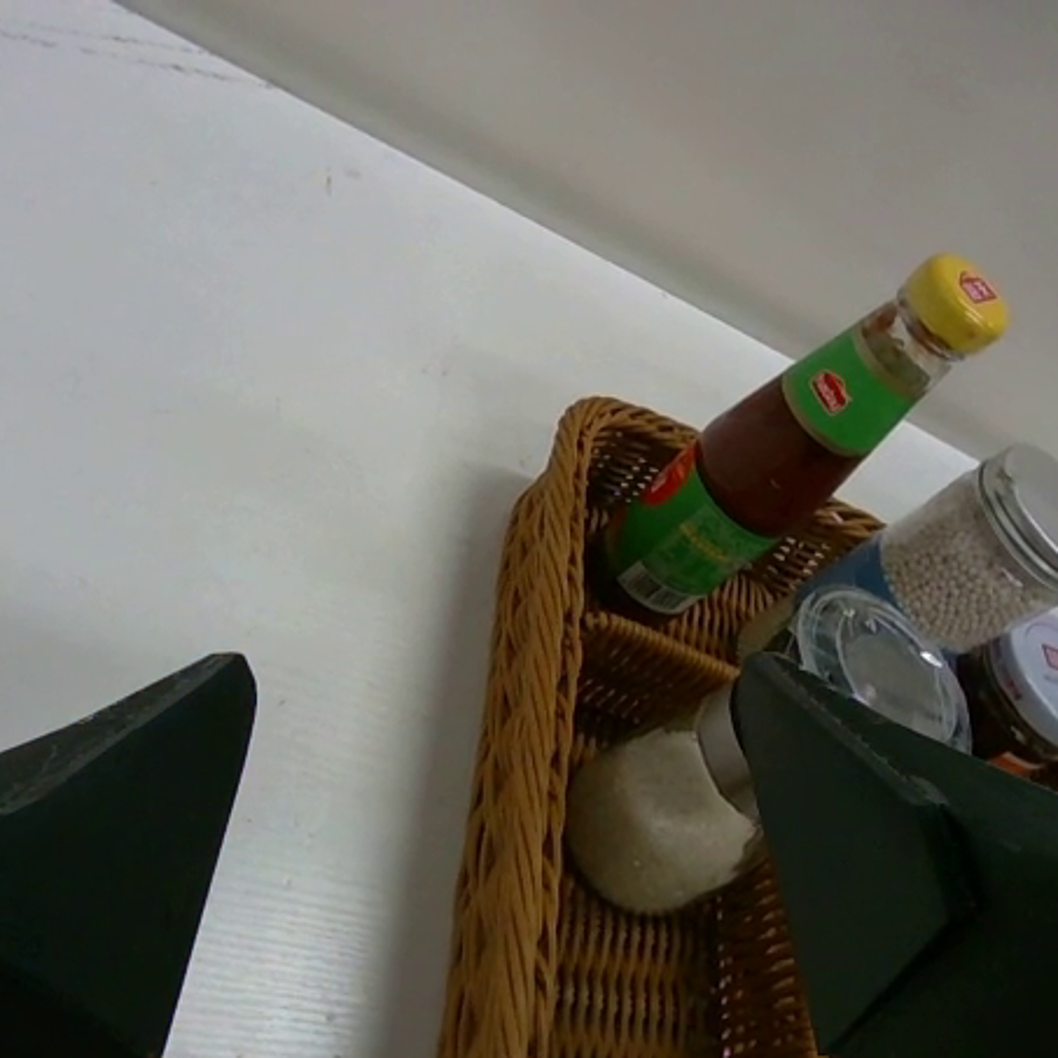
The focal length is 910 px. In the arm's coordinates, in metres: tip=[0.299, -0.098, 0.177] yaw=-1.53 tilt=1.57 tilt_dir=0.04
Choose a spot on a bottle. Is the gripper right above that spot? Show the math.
Bottle: at (778, 454)
Spot straight below the gripper: (220, 948)
Offset right in the image ≈ 0.131 m
Offset up in the image ≈ 0.154 m
Image right, in the arm's axes = (cos(yaw), sin(yaw)) = (cos(-1.53), sin(-1.53)) = (0.041, -0.999)
Image up, in the arm's axes = (-sin(yaw), cos(yaw)) = (0.999, 0.041)
Move = offset right · image right + offset up · image up = 0.131 · (0.041, -0.999) + 0.154 · (0.999, 0.041) = (0.159, -0.125) m
Target = tip + move = (0.299, -0.098) + (0.159, -0.125) = (0.458, -0.223) m
Length of the move = √(0.159² + (-0.125)²) = 0.202 m
Lined up (within 0.02 m)? 0.202 ≥ 0.02, so no
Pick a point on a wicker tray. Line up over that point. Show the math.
Wicker tray: at (580, 1005)
Spot straight below the gripper: (220, 948)
Offset right in the image ≈ 0.116 m
Offset up in the image ≈ -0.004 m
Image right, in the arm's axes = (cos(yaw), sin(yaw)) = (cos(-1.53), sin(-1.53)) = (0.041, -0.999)
Image up, in the arm's axes = (-sin(yaw), cos(yaw)) = (0.999, 0.041)
Move = offset right · image right + offset up · image up = 0.116 · (0.041, -0.999) + (-0.004) · (0.999, 0.041) = (0.001, -0.116) m
Target = tip + move = (0.299, -0.098) + (0.001, -0.116) = (0.300, -0.214) m
Length of the move = √(0.001² + (-0.116)²) = 0.116 m
Lined up before moving (within 0.02 m)? 0.116 ≥ 0.02, so no
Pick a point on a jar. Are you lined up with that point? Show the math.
Jar: at (1012, 538)
Spot straight below the gripper: (220, 948)
Offset right in the image ≈ 0.207 m
Offset up in the image ≈ 0.126 m
Image right, in the arm's axes = (cos(yaw), sin(yaw)) = (cos(-1.53), sin(-1.53)) = (0.041, -0.999)
Image up, in the arm's axes = (-sin(yaw), cos(yaw)) = (0.999, 0.041)
Move = offset right · image right + offset up · image up = 0.207 · (0.041, -0.999) + 0.126 · (0.999, 0.041) = (0.134, -0.202) m
Target = tip + move = (0.299, -0.098) + (0.134, -0.202) = (0.433, -0.300) m
Length of the move = √(0.134² + (-0.202)²) = 0.242 m
Lined up (within 0.02 m)? 0.242 ≥ 0.02, so no
